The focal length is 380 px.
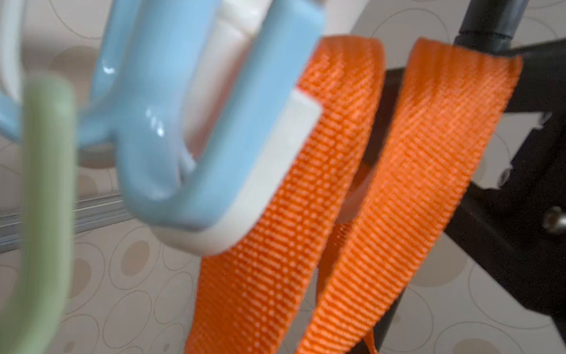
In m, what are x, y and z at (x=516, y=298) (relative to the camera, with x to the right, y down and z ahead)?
(0.064, 0.033, 0.121)

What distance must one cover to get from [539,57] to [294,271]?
0.080 meters

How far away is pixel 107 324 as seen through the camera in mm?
541

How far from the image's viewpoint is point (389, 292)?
8.6 cm

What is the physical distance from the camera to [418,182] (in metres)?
0.087

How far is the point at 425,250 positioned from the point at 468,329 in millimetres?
570

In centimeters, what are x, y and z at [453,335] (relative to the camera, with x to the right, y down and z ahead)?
(23.8, 21.6, 58.9)

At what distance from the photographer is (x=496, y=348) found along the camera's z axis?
56.7 cm

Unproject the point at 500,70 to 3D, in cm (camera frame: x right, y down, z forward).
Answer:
(4.3, -2.0, 9.5)

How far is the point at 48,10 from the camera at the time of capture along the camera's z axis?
350 millimetres

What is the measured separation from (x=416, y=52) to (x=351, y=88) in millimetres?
28

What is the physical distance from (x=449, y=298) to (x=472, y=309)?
0.028m

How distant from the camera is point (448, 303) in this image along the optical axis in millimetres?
588

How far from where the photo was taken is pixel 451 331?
590 millimetres

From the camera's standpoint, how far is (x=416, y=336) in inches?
24.01

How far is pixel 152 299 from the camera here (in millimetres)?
625
